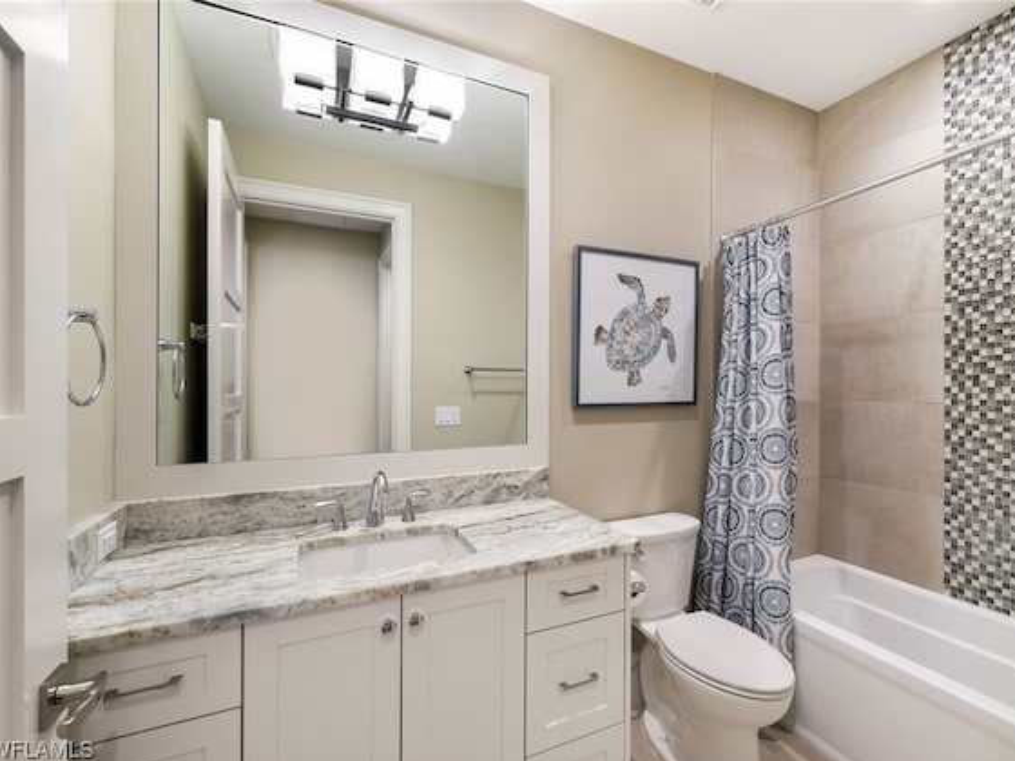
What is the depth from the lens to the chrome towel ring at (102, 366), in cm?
95.8
